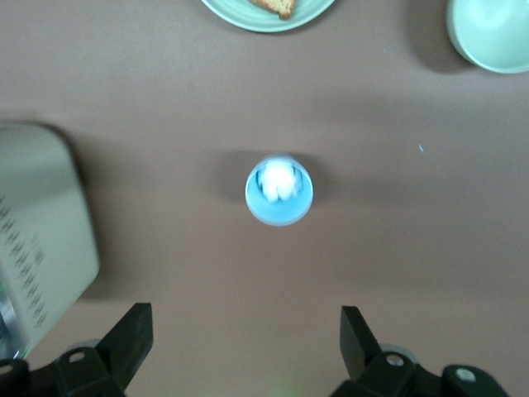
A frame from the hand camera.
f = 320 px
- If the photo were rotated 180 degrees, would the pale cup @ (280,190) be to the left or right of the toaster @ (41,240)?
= left
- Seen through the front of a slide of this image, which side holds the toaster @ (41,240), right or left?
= left
